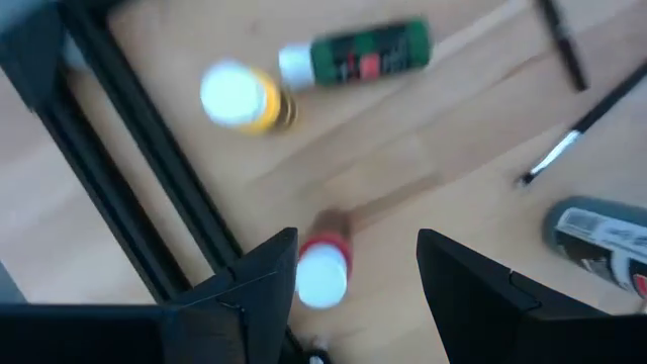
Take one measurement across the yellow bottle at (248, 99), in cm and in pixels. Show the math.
Real size ≈ 3.2 cm
Edge pixels: (237, 128), (259, 71)
Apparent size = √((259 − 237)² + (128 − 71)²) = 61 px
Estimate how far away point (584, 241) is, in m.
0.201
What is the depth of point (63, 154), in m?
0.244
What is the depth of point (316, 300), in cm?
16.2
